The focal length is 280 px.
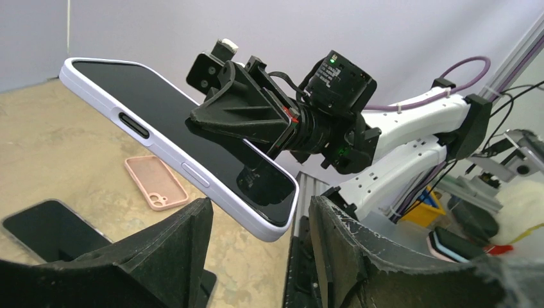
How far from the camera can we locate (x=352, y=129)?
13.25 inches

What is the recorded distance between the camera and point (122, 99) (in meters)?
0.140

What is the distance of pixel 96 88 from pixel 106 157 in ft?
1.644

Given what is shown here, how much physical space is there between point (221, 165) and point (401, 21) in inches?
24.47

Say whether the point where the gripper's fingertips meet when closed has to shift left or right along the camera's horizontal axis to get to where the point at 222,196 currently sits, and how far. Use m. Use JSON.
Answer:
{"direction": "left", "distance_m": 0.020}

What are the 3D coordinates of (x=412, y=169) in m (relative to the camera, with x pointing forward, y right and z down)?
(0.471, 0.235, 0.021)

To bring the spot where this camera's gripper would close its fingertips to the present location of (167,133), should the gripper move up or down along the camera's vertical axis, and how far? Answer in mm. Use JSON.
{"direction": "up", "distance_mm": 37}

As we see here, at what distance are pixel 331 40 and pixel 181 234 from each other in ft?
2.093

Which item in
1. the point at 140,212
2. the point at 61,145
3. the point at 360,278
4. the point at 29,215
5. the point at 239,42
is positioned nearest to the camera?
the point at 360,278

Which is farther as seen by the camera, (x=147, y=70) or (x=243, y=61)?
(x=243, y=61)

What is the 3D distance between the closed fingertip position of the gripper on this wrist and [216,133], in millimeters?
66

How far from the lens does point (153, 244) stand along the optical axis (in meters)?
0.082

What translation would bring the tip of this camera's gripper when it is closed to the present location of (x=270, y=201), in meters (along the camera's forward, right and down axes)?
(0.010, 0.004, 0.001)

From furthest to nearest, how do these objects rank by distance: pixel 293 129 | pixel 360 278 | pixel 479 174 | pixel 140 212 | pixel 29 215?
1. pixel 479 174
2. pixel 140 212
3. pixel 29 215
4. pixel 293 129
5. pixel 360 278

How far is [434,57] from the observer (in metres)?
0.626

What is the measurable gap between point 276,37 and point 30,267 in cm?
68.3

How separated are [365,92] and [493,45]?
502 millimetres

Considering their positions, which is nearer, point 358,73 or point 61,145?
point 358,73

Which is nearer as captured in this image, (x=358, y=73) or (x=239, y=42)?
(x=358, y=73)

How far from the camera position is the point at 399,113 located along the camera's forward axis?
0.402 metres

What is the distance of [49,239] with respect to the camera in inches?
14.86

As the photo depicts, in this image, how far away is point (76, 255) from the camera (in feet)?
1.228

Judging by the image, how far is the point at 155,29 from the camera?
685mm

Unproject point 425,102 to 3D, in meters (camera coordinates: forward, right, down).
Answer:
(0.417, 0.228, -0.082)

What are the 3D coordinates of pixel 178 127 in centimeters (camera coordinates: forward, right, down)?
(15.7, -5.6, -1.7)

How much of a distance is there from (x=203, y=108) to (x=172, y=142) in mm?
57

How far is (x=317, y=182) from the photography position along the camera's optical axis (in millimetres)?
814
